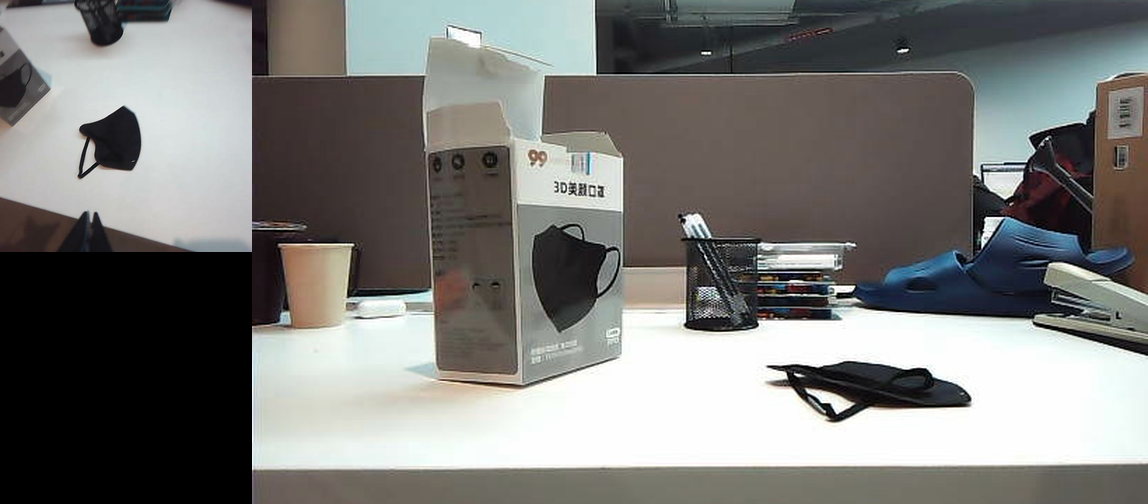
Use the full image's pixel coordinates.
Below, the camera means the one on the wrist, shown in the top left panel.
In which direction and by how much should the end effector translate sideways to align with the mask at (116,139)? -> 1.0 cm right.
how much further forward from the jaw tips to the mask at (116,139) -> Approximately 28.7 cm.
